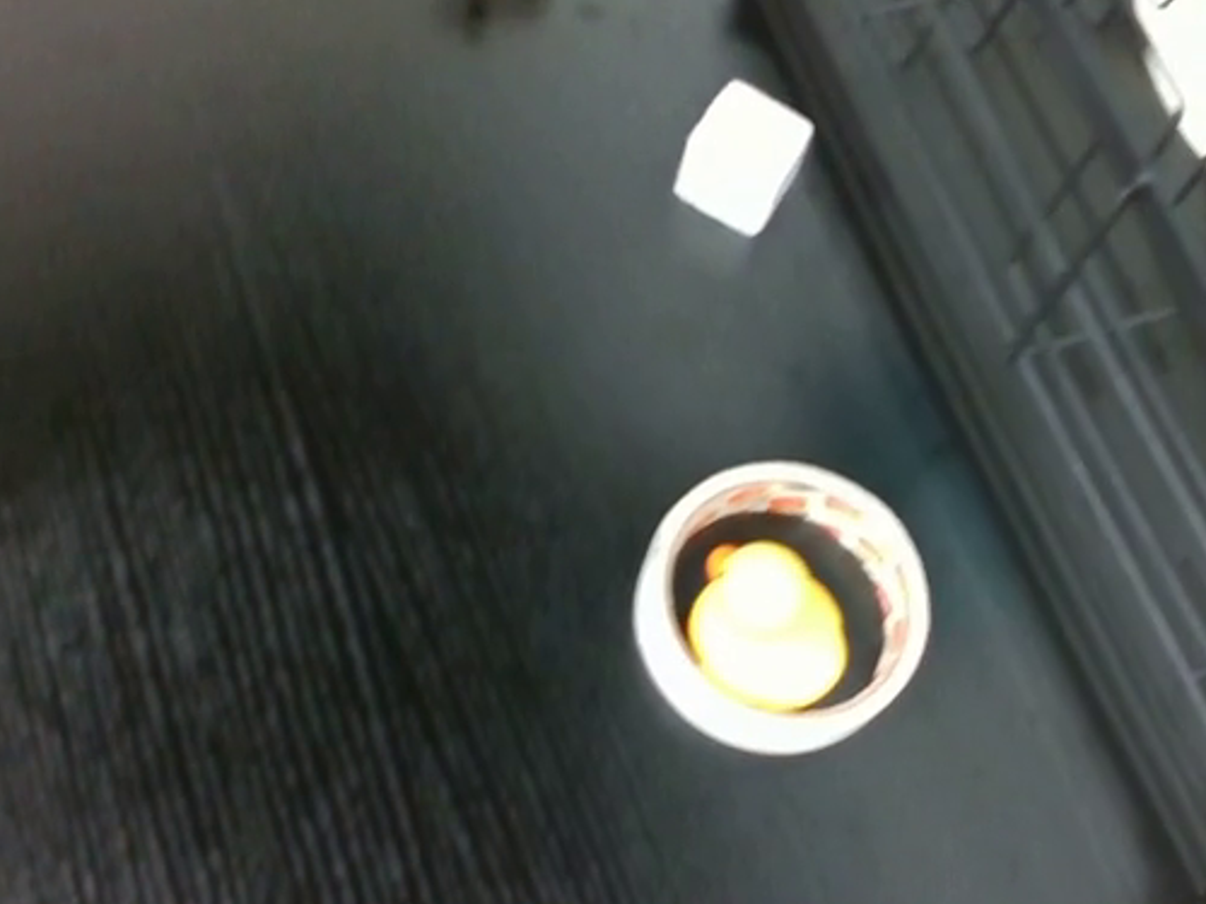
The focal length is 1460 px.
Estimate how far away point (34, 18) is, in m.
0.508
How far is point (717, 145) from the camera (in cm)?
51.9
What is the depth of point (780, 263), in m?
0.544
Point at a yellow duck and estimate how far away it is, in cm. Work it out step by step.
Pixel: (763, 627)
Edge pixels: (696, 602), (847, 652)
Span in pixels = sqrt((847 - 696)^2 + (652 - 602)^2) = 159 px
Real span: about 5.1 cm
Depth = focal length * real span / span in pixels = 1460 * 5.1 / 159 = 46.8 cm
